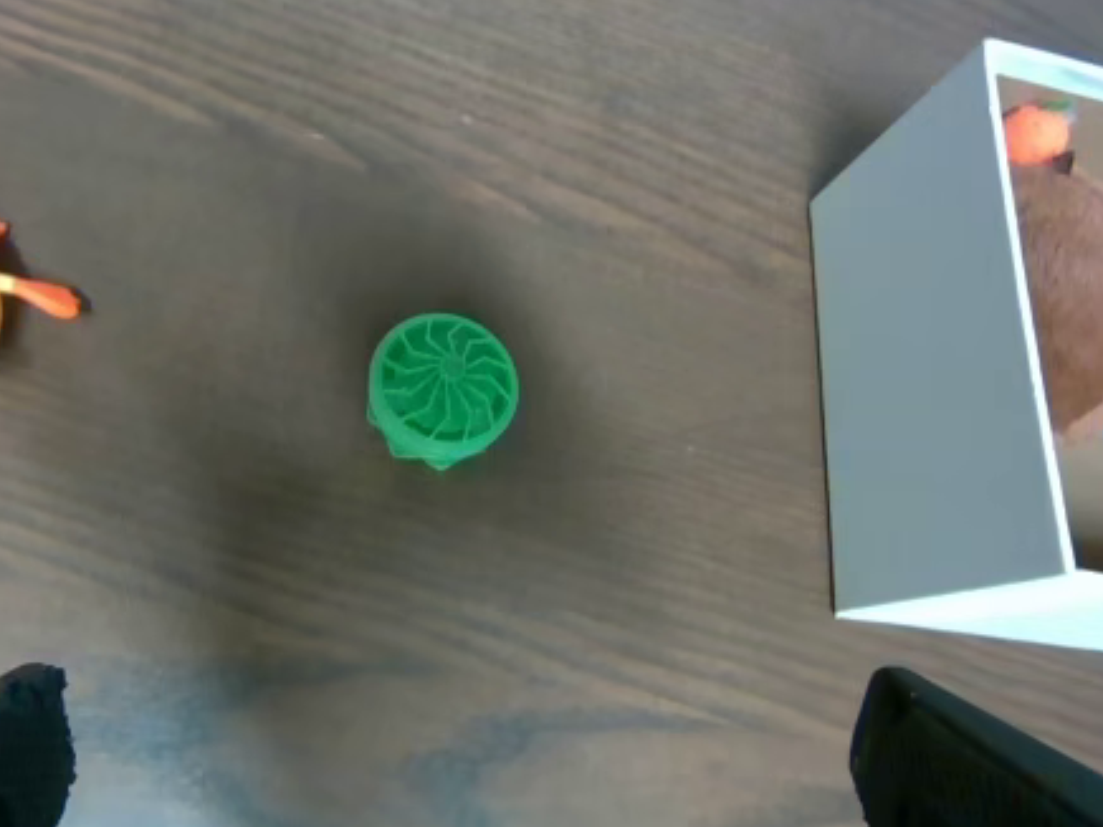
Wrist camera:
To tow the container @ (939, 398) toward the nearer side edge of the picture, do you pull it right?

yes

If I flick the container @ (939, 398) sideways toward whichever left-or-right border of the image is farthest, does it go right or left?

left

